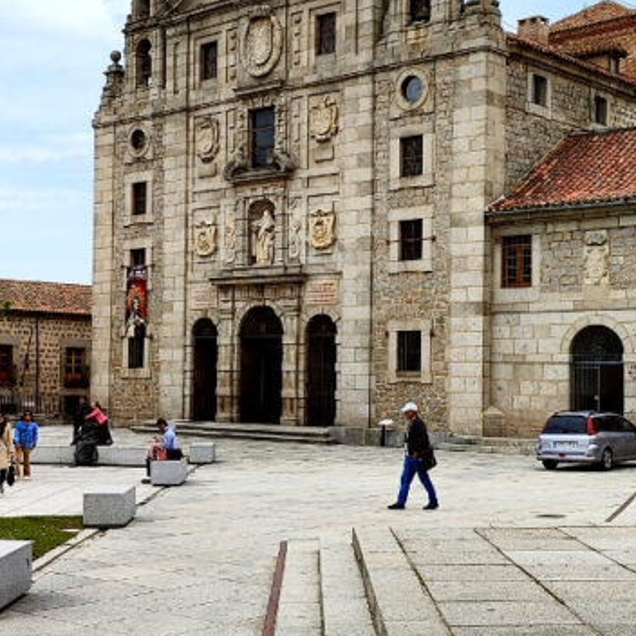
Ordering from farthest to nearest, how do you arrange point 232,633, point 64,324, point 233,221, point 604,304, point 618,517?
point 64,324, point 233,221, point 604,304, point 618,517, point 232,633

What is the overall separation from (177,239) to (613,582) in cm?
3341

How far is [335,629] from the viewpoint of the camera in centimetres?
919

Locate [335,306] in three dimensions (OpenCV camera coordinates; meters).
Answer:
(0.53, -0.37, 37.57)

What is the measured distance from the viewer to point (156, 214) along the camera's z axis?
140 ft

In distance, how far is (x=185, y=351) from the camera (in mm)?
41567

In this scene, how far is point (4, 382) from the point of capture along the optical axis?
5006cm

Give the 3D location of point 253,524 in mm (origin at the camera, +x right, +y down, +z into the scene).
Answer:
(-917, 2950, 16789)

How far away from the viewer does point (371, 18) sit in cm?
3694

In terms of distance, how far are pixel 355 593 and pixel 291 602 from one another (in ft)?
1.88

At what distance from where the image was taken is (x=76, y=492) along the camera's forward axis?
21024mm

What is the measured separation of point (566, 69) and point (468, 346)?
31.5 feet

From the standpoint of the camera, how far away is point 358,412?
120 feet

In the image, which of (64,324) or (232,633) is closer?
(232,633)

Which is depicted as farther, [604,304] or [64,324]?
[64,324]

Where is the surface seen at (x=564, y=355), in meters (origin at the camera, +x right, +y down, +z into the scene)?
(6.81, 1.03, 33.03)

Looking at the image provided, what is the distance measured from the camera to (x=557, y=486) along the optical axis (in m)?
22.4

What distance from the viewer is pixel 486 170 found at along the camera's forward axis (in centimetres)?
3415

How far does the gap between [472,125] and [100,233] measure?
16.4 m

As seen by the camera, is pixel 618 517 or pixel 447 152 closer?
pixel 618 517

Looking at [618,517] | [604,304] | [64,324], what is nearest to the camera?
[618,517]

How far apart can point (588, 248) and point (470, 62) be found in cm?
645

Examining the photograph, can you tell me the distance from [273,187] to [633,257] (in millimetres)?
12603
